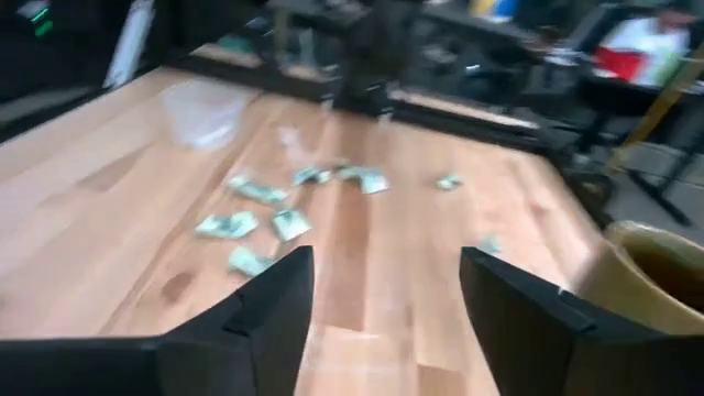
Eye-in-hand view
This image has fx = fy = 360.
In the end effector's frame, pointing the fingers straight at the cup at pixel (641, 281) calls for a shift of 177 millimeters right and 76 millimeters down.
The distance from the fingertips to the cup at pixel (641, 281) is 219 millimeters.
